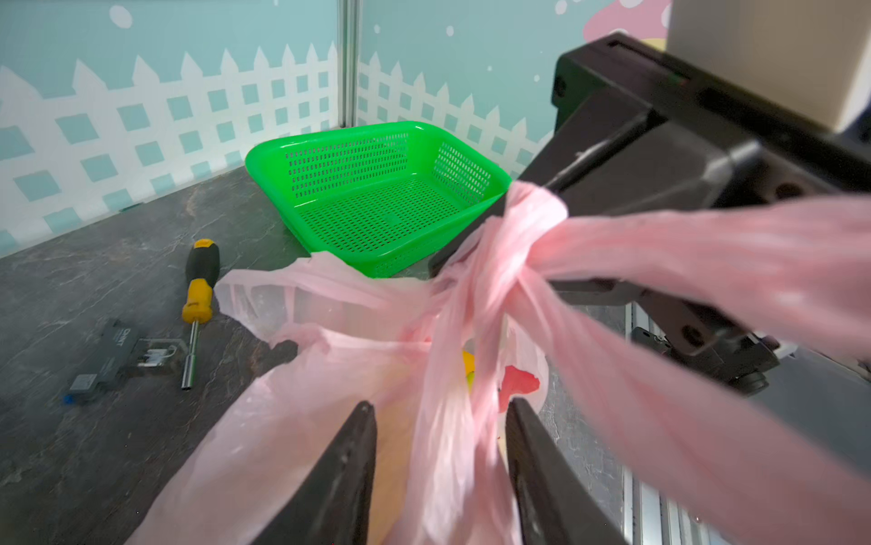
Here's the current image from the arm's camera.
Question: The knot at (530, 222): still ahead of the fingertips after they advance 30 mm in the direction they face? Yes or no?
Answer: no

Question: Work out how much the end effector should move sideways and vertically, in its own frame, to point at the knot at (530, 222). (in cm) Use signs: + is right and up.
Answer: 2.4, 6.0

